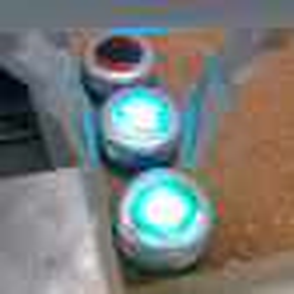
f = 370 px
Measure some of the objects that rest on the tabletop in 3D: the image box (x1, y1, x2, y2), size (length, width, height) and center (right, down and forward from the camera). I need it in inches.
1. round silver button light: [116, 168, 214, 270], [2.5, 2.4, 1.5], [0.5, 2.0, 9.9] in
2. round silver button light: [98, 88, 182, 168], [2.5, 2.2, 1.7], [-0.2, -0.4, 11.5] in

